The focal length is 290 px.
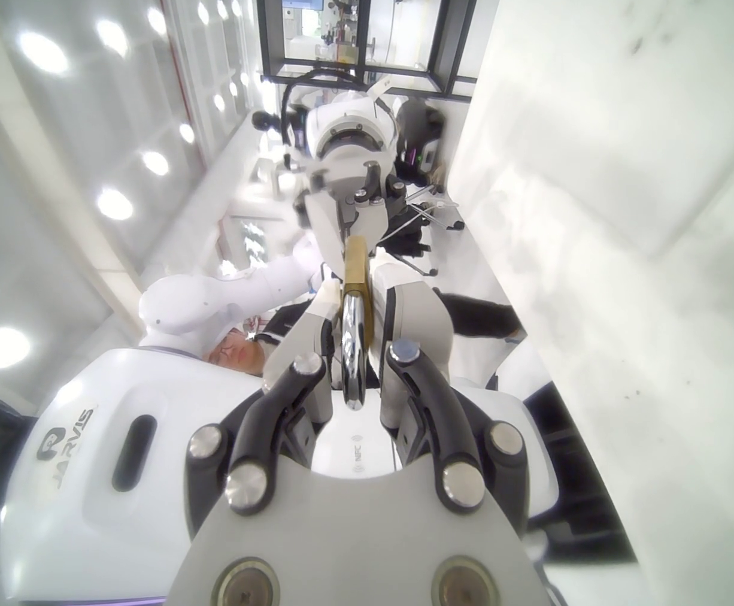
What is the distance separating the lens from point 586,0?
0.214 metres

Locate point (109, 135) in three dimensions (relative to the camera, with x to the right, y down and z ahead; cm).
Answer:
(-319.2, -207.3, 326.3)

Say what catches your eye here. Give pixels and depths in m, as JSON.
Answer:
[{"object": "silver shackle", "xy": [354, 353], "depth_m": 0.102}, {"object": "padlock", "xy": [356, 263], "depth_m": 0.115}]

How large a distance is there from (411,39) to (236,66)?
11.532 feet

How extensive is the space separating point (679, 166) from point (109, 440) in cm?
49.9

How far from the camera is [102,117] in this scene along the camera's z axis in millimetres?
3115

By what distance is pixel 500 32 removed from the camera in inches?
13.85

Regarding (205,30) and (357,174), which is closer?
(357,174)

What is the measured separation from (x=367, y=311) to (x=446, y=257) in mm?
2019

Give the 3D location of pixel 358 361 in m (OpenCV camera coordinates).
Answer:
(-0.003, 0.020, 0.102)

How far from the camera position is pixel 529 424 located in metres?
0.365

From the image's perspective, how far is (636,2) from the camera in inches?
6.74

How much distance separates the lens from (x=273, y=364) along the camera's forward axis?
0.300ft

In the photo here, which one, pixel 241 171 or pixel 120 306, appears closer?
pixel 120 306

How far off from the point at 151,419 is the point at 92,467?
6.0 centimetres

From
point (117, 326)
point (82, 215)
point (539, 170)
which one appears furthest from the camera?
point (117, 326)

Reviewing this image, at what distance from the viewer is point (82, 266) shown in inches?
133.79

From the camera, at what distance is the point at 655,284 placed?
185 millimetres
